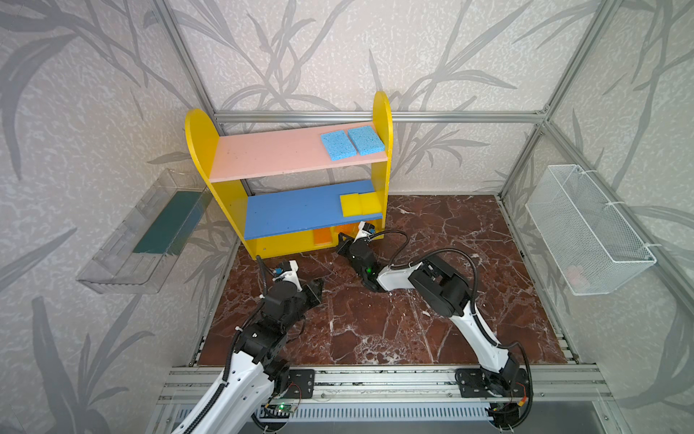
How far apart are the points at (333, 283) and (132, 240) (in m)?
0.578
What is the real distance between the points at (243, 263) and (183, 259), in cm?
20.5
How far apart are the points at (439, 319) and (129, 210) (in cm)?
92.0
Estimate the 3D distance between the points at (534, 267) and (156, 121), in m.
1.363
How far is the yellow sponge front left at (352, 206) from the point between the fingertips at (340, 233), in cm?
11.3
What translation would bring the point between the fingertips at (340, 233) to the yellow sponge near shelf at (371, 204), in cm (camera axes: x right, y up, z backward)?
11.4, 10.8, 1.9
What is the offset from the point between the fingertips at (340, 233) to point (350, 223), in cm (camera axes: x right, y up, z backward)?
3.8, 3.7, 2.7
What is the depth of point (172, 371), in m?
0.780
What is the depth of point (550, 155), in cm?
98.1
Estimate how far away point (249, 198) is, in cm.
103.2
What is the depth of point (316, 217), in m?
0.964
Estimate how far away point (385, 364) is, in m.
0.789
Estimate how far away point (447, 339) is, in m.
0.835
